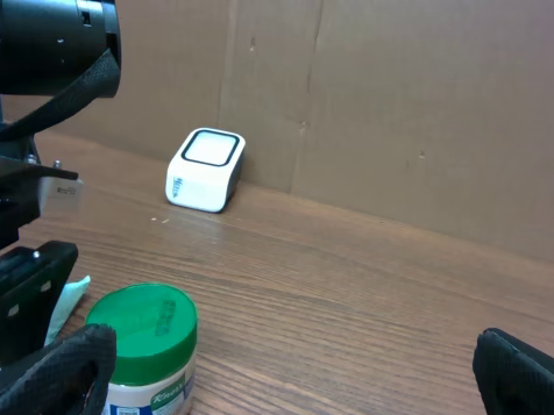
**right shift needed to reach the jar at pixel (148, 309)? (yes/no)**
No

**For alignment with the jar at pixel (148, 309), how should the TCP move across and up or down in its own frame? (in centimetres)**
Left: 9.5 centimetres, down: 8.8 centimetres

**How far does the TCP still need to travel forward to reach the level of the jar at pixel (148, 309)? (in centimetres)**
11.9 centimetres

